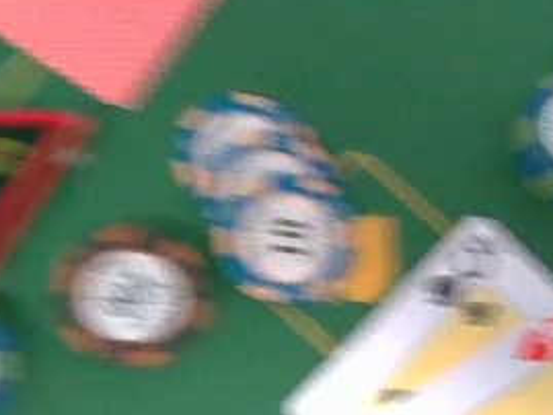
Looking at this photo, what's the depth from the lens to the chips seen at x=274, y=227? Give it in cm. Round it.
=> About 24 centimetres
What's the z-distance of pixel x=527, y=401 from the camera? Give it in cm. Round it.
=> About 24 centimetres
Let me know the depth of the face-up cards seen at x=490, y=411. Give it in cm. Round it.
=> About 24 centimetres
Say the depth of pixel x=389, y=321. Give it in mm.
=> About 246 millimetres
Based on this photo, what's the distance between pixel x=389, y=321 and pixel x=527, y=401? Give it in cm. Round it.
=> About 5 centimetres
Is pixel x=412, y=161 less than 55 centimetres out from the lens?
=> Yes
